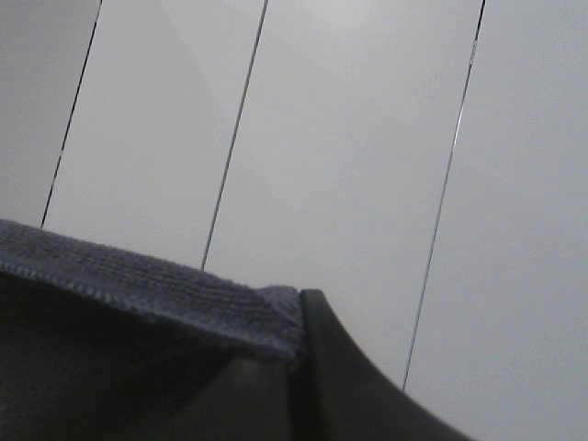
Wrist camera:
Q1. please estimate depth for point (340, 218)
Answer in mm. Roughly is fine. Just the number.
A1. 765

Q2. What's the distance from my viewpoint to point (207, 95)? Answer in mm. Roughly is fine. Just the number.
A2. 828

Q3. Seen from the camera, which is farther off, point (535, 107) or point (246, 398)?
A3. point (535, 107)

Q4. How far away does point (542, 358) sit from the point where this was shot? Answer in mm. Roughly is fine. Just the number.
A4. 692

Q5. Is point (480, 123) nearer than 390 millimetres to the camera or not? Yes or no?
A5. No.

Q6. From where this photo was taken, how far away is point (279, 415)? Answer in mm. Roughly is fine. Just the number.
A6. 66

